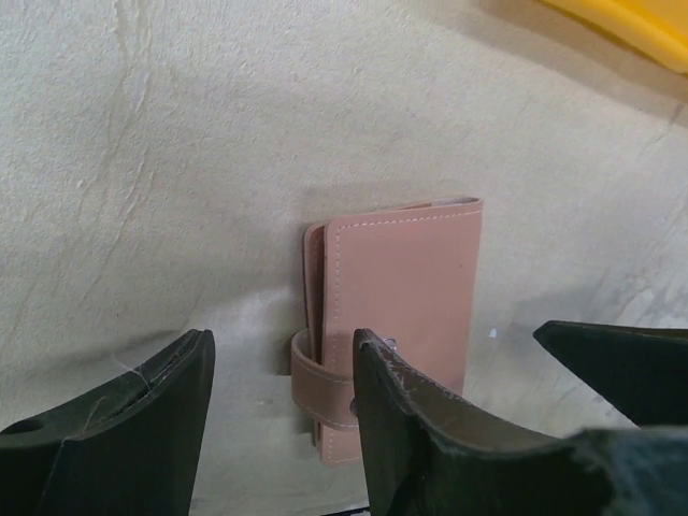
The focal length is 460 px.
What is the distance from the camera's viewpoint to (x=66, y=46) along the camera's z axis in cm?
11.5

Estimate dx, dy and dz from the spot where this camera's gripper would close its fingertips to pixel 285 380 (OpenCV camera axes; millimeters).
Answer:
(-3, 22, 36)

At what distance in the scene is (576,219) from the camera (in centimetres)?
25.2

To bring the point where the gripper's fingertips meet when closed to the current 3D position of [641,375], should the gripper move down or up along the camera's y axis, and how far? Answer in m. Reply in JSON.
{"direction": "down", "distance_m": 0.023}

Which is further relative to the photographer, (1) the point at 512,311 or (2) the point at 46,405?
(1) the point at 512,311

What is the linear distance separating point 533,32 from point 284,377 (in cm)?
17.5

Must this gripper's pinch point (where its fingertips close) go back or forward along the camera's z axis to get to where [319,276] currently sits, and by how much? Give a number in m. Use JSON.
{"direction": "forward", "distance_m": 0.019}

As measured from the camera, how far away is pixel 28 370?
13.1cm

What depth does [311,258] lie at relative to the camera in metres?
0.167

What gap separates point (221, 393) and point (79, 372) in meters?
0.051

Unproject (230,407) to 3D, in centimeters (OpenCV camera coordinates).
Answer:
(-4.4, 5.7, 17.3)

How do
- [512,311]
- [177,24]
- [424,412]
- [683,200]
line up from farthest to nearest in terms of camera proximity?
[683,200] → [512,311] → [177,24] → [424,412]

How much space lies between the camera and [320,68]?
154 mm

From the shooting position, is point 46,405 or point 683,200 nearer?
point 46,405

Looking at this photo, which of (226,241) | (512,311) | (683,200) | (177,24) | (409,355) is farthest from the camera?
(683,200)

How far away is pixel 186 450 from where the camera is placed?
111 mm

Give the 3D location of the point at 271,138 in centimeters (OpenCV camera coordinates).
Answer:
(-2.4, -4.0, 15.1)

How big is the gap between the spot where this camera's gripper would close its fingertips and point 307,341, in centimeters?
3.1

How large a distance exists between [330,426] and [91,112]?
5.10 inches

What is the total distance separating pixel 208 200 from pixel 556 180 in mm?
172

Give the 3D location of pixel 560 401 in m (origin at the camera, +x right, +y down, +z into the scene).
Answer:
(0.135, 0.090, 0.299)

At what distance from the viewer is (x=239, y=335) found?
16.6 cm

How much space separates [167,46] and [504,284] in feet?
0.605

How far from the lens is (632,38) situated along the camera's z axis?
189 mm

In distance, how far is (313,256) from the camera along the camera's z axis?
0.166m

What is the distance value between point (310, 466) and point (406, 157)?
0.139m

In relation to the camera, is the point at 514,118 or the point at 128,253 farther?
the point at 514,118
